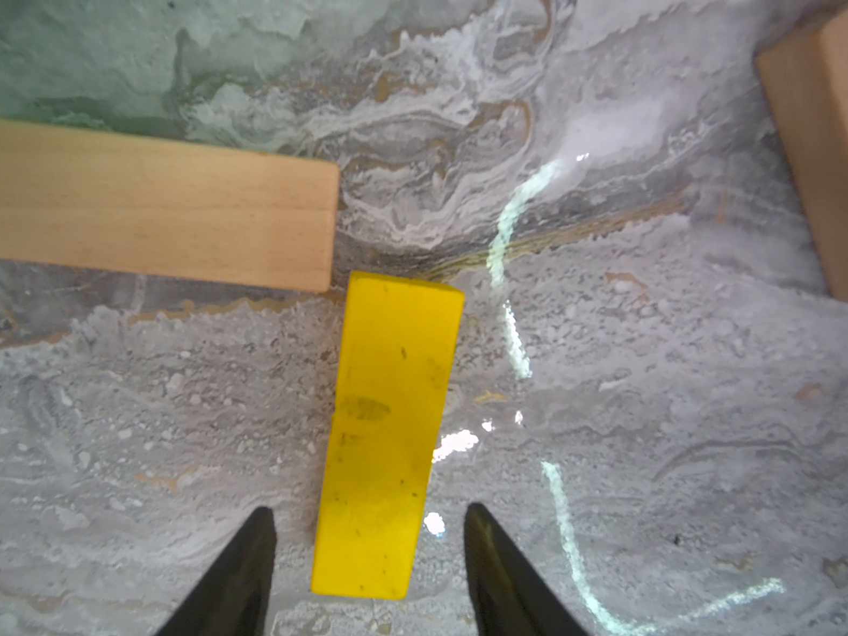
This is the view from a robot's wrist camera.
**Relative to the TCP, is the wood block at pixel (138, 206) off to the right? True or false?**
false

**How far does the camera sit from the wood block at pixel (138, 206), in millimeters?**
84 millimeters

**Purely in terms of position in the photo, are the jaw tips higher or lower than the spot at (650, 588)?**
higher

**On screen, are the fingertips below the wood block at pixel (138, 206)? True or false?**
true

